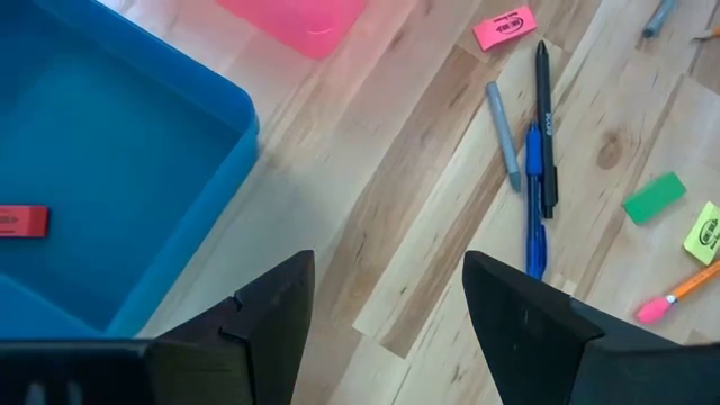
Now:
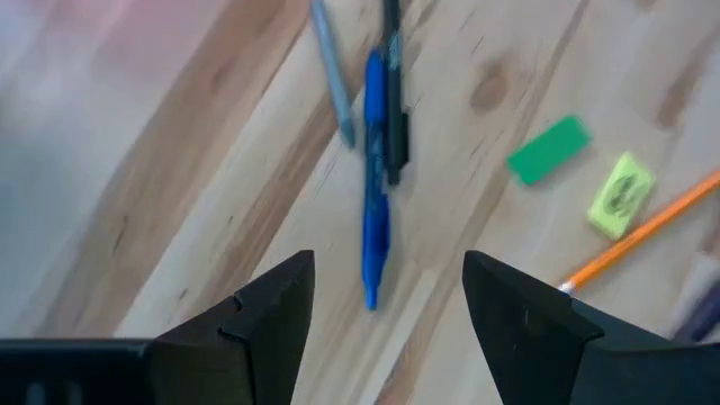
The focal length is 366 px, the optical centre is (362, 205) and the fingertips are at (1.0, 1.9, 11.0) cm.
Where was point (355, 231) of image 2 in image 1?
[520, 250]
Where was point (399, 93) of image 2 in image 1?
[552, 154]
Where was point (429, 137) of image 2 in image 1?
[568, 186]
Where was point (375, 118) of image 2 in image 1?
[534, 171]
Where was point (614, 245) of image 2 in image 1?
[705, 269]
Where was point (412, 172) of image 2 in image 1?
[558, 210]
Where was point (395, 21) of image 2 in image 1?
[547, 103]
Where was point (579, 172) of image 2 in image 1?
[675, 215]
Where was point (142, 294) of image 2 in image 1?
[376, 287]
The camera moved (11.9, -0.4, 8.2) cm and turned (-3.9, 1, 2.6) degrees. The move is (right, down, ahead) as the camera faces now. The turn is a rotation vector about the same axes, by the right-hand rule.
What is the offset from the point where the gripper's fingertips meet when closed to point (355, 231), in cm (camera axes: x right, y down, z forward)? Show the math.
Match in image 1: (520, 250)
Lens distortion: small
Without the rotation = (520, 250) rotated by (3.9, -1, -2.6) degrees = (513, 218)
Shift in x = 513 - 355 = 158 px
Pixels from centre = 513 - 362 = 151 px
Depth = (focal length * move right - pixels from centre * move ahead) / shift = (366 * 11.9 - 151 * 8.2) / 158 = (4355.4 - 1238.2) / 158 = 3117.2 / 158 = 19.7 cm
Right of the camera = (x - centre x) * depth / focal length = (355 - 362) * 19.7 / 366 = -0.4 cm
Down from the camera = (y - centre y) * depth / focal length = (231 - 205) * 19.7 / 366 = 1.4 cm
Offset = (right, down, depth) - fingertips = (-0.4, 1.4, 19.7) - (1.0, 1.9, 11.0) = (-1.4, -0.5, 8.7) cm
Between the fingers? no
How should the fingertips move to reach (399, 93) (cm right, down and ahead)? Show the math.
Match in image 1: (552, 154)
Lens distortion: small
Without the rotation = (552, 154) rotated by (3.9, -1, -2.6) degrees = (543, 120)
Shift in x = 543 - 399 = 144 px
Pixels from centre = 543 - 362 = 181 px
Depth = (focal length * move right - pixels from centre * move ahead) / shift = (366 * 11.9 - 181 * 8.2) / 144 = (4355.4 - 1484.2) / 144 = 2871.2 / 144 = 19.9 cm
Right of the camera = (x - centre x) * depth / focal length = (399 - 362) * 19.9 / 366 = 2.0 cm
Down from the camera = (y - centre y) * depth / focal length = (93 - 205) * 19.9 / 366 = -6.1 cm
Offset = (right, down, depth) - fingertips = (2.0, -6.1, 19.9) - (1.0, 1.9, 11.0) = (1.0, -8.0, 8.9) cm
Between the fingers? no
